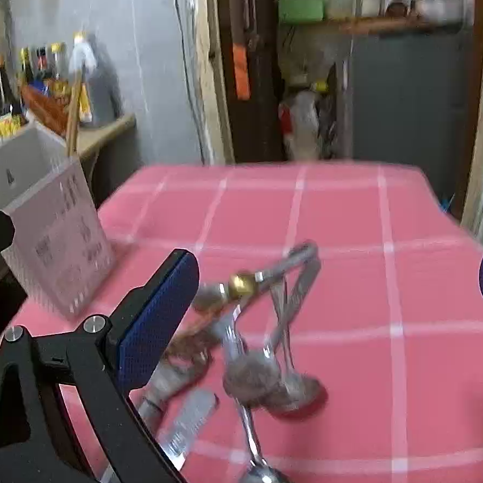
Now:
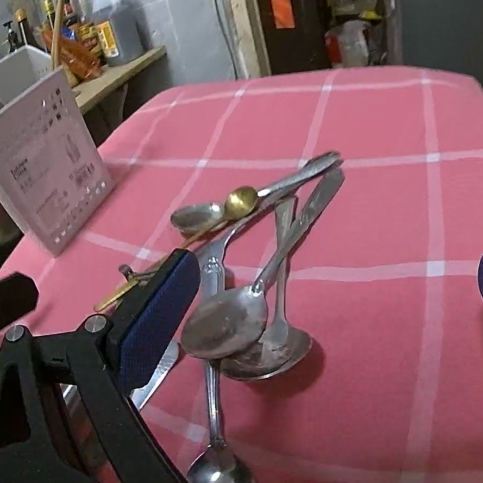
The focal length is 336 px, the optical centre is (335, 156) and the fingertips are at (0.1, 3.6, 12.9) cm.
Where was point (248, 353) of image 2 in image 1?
[275, 395]
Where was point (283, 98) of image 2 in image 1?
[262, 192]
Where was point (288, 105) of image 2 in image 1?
[267, 199]
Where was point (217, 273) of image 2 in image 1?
[235, 340]
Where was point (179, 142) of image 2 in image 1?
[172, 225]
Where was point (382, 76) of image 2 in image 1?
[345, 173]
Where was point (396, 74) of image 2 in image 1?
[357, 172]
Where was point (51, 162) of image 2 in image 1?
[68, 241]
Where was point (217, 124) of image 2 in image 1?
[207, 212]
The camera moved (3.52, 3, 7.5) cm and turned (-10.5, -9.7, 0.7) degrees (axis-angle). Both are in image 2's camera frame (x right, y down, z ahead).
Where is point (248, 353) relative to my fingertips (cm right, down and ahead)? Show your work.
Match in image 1: (275, 395)
Lens distortion: noticeable, but triangulation still works here
Corrected for the turn = (275, 395) rotated by (10.5, 9.7, -0.7) degrees = (338, 310)
Parallax in x = 338 - 248 = 90 px
Pixels from centre = 338 - 335 = 3 px
Depth = (focal length * move right - pixels from centre * move ahead) / parallax = (336 * 3.52 - 3 * 7.5) / 90 = (1182.72 - 22.5) / 90 = 1160.22 / 90 = 12.9 cm
Right of the camera: about -4.0 cm
Down from the camera: about 8.9 cm
Offset = (right, down, depth) - fingertips = (-4.0, 8.9, 12.9) - (0.1, 3.6, 12.9) = (-4.1, 5.3, 0.0) cm
Between the fingers? no
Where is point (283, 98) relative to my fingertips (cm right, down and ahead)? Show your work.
Match in image 1: (262, 192)
Lens distortion: small
Corrected for the turn = (262, 192) rotated by (10.5, 9.7, -0.7) degrees = (320, 131)
Parallax in x = 320 - 283 = 37 px
Pixels from centre = 320 - 335 = -15 px
Depth = (focal length * move right - pixels from centre * move ahead) / parallax = (336 * 3.52 - (-15) * 7.5) / 37 = (1182.72 - (-112.5)) / 37 = 1295.22 / 37 = 35.0 cm
Right of the camera: about -5.5 cm
Down from the camera: about -6.2 cm
Offset = (right, down, depth) - fingertips = (-5.5, -6.2, 35.0) - (0.1, 3.6, 12.9) = (-5.6, -9.8, 22.1) cm
Between the fingers? no
